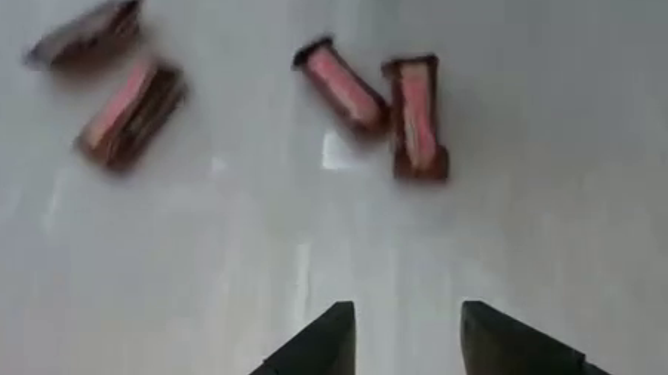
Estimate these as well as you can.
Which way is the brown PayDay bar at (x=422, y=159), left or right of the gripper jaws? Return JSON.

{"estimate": "right"}

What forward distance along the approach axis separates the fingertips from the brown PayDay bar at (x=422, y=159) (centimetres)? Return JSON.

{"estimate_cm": 22.3}

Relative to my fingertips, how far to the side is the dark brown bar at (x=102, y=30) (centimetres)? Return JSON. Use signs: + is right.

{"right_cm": -20.8}

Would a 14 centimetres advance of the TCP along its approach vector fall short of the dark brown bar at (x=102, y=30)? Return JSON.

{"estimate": true}

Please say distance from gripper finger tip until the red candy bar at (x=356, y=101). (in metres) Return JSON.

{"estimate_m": 0.257}

